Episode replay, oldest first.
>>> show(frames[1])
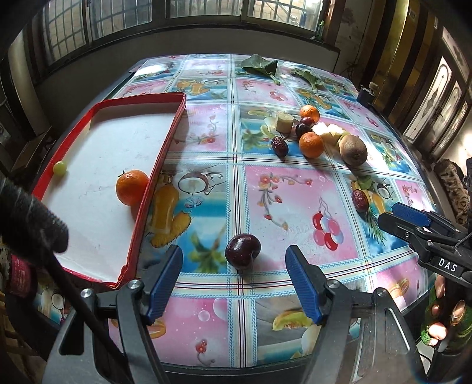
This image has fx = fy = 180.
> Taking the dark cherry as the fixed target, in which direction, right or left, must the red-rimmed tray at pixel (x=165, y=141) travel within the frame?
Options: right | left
right
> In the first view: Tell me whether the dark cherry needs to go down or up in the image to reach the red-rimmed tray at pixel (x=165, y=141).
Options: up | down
up
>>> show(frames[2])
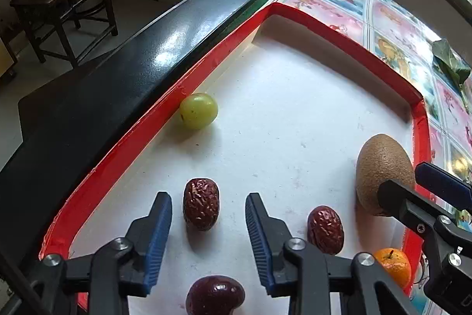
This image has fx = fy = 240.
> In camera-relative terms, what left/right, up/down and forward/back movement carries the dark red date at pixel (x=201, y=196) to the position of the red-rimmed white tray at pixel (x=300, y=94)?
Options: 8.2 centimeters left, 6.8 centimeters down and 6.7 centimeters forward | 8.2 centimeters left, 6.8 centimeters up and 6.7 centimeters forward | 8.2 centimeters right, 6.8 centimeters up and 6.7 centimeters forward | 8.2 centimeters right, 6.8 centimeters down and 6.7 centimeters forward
8.2 centimeters right, 6.8 centimeters up and 6.7 centimeters forward
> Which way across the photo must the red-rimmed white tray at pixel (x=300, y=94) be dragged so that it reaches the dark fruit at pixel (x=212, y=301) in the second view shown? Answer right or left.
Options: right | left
left
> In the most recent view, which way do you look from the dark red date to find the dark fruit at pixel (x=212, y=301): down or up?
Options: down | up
down
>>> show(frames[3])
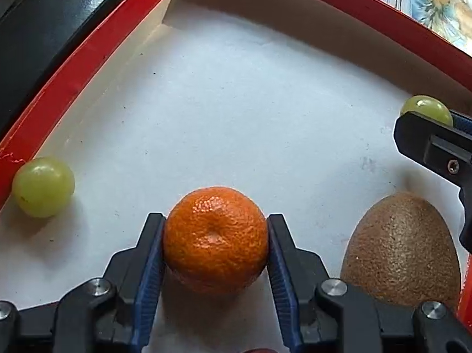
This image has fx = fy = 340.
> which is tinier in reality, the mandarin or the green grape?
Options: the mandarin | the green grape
the green grape
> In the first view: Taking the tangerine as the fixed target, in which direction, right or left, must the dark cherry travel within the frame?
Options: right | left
left
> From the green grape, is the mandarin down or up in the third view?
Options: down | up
down
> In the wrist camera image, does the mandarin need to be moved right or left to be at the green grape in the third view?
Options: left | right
left
